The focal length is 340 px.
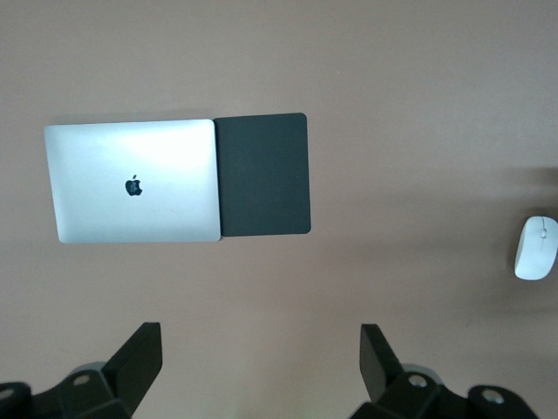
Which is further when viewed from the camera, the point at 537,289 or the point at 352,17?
the point at 537,289

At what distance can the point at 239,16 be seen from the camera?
0.549 m

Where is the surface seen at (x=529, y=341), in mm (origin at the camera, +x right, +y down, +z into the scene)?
(458, 237, 618)

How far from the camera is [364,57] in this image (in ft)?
1.806

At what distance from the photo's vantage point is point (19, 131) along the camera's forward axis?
0.597 m

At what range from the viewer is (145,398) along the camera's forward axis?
0.676m

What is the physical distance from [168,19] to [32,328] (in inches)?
25.02

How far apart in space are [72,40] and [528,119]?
30.53 inches

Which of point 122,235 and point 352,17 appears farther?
point 122,235

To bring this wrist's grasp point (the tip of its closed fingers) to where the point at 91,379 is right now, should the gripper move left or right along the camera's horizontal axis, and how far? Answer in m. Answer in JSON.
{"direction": "left", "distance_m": 0.049}

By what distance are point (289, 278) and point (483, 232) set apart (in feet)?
1.158

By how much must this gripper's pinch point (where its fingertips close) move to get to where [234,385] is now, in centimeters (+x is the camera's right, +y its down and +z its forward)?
(-8.2, 27.6, 49.7)

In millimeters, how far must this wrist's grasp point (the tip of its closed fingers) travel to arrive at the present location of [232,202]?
449

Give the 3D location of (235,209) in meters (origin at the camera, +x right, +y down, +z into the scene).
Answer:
(-0.082, -0.006, 0.602)

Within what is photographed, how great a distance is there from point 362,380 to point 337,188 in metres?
0.374

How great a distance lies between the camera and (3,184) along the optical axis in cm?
61.5

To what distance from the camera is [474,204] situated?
58.2 centimetres

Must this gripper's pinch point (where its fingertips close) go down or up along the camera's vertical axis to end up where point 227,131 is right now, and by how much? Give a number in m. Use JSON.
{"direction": "up", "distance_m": 0.202}

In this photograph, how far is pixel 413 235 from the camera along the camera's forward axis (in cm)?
59.6

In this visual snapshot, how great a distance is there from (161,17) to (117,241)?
39.4 cm

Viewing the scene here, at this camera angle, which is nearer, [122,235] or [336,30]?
[336,30]

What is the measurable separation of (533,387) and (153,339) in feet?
2.531

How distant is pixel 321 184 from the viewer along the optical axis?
58.9 centimetres

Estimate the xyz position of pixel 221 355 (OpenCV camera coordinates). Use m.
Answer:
(-0.118, 0.275, 0.651)

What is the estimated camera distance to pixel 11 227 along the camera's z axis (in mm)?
628
